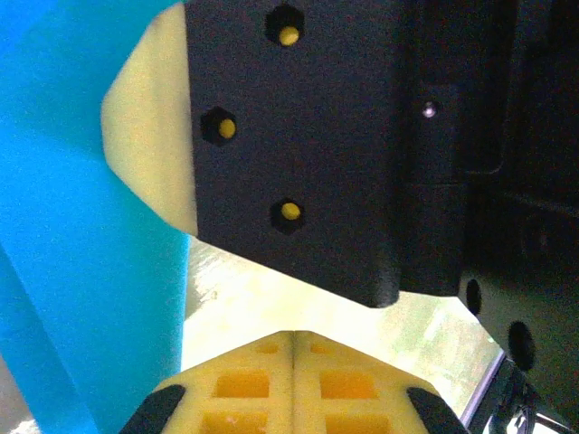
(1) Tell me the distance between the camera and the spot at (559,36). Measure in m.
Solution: Roughly 0.048 metres from the viewpoint.
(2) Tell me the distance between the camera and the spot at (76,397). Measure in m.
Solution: Roughly 0.087 metres from the viewpoint.
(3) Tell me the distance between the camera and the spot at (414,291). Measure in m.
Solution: Roughly 0.062 metres from the viewpoint.
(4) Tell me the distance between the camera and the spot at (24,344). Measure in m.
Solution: Roughly 0.078 metres from the viewpoint.
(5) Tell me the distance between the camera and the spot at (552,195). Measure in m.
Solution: Roughly 0.046 metres from the viewpoint.
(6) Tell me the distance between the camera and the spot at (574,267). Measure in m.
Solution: Roughly 0.038 metres from the viewpoint.
